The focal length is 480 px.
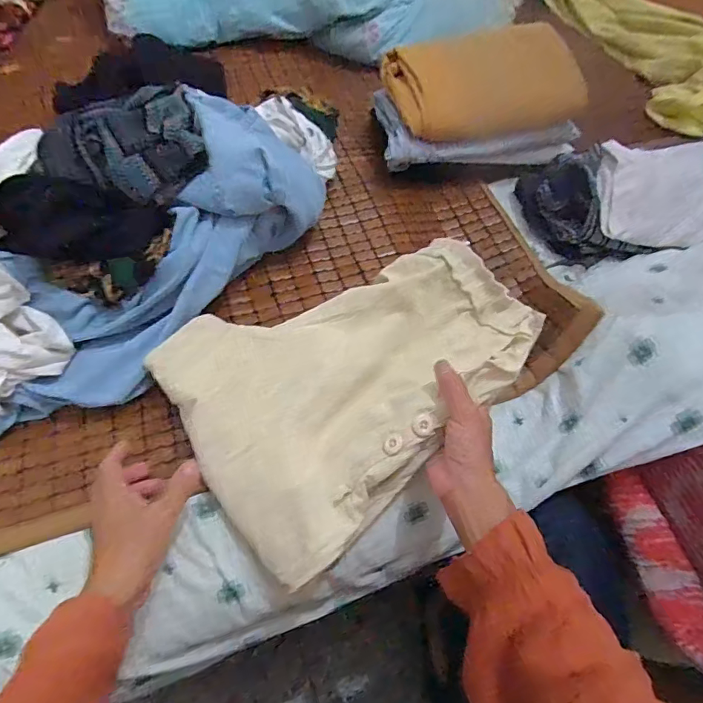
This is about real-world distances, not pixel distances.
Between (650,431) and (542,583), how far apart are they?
19.2 centimetres

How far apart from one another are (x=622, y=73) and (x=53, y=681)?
4.215 ft

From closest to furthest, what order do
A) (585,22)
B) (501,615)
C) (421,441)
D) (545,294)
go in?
(501,615)
(421,441)
(545,294)
(585,22)

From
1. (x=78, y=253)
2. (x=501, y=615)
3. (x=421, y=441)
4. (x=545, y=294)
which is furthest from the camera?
(x=545, y=294)

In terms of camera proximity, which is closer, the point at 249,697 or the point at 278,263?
the point at 278,263

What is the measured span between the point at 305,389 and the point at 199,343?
0.117 m

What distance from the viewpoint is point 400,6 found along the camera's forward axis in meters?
0.852

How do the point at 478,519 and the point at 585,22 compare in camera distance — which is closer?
the point at 478,519

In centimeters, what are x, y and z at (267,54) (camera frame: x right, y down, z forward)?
(-14.7, -52.2, 85.1)

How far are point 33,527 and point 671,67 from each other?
1242 millimetres

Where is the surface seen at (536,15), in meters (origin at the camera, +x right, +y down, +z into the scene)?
(0.431, -0.782, 1.121)

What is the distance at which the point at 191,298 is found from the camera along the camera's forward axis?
51.4 cm

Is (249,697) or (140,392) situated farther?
(249,697)

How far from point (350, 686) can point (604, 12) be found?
1385mm

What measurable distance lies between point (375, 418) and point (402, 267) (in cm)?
18.1

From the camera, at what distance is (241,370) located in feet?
1.578

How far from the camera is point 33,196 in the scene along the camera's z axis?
18.87 inches

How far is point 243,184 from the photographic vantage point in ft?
1.678

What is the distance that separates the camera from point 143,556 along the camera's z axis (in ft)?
1.146

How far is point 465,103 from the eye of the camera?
637 millimetres

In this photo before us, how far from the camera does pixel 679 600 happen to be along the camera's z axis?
1.458ft

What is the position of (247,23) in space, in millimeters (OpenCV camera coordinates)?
(-179, -565, 835)

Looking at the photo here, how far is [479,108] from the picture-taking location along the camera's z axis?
63.8cm
